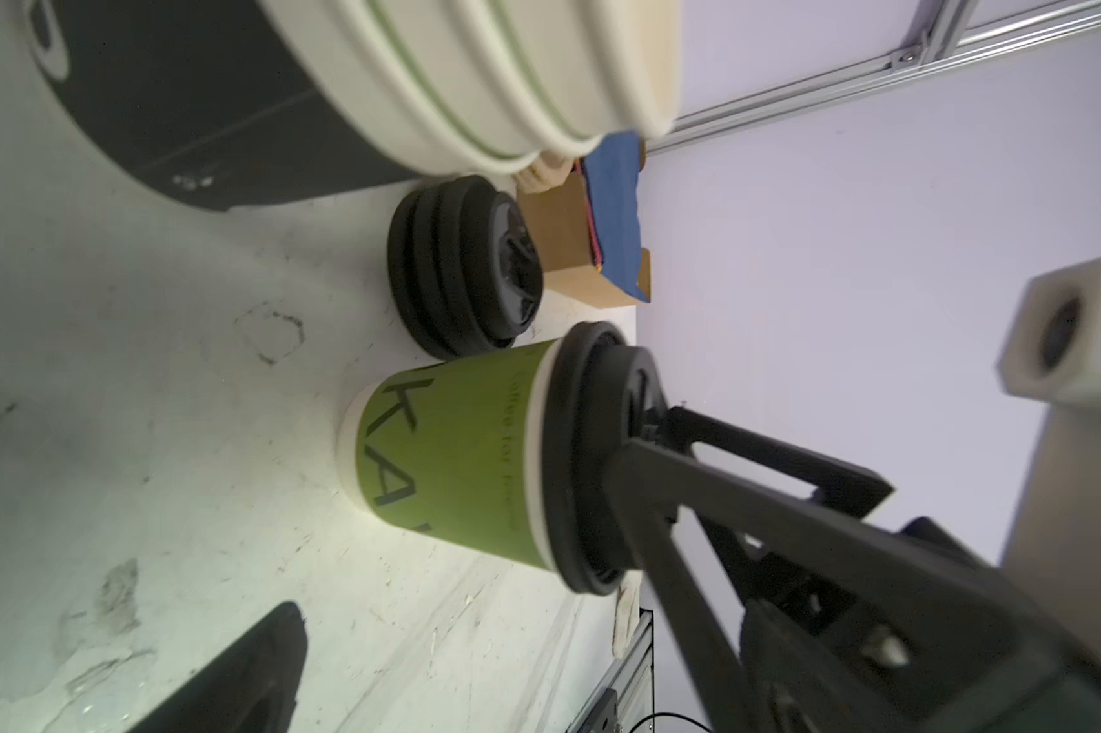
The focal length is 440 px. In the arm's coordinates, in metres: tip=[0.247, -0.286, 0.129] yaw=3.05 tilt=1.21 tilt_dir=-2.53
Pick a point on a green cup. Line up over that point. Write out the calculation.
Green cup: at (452, 457)
Going straight down, the gripper lands at: (230, 574)
Gap right in the picture ≈ 0.026 m
Gap up in the picture ≈ 0.036 m
Picture right, in the arm's axes = (cos(yaw), sin(yaw)) = (cos(3.05), sin(3.05)) = (-0.996, 0.091)
Picture up, in the arm's axes = (-sin(yaw), cos(yaw)) = (-0.091, -0.996)
Move = gap right × picture right + gap up × picture up = 0.026 × (-0.996, 0.091) + 0.036 × (-0.091, -0.996) = (-0.029, -0.033) m
Target = tip + move = (0.247, -0.286) + (-0.029, -0.033) = (0.218, -0.319) m
Distance to move = √((-0.029)² + (-0.033)²) = 0.044 m
Already lined up (within 0.02 m)? 0.044 ≥ 0.02, so no
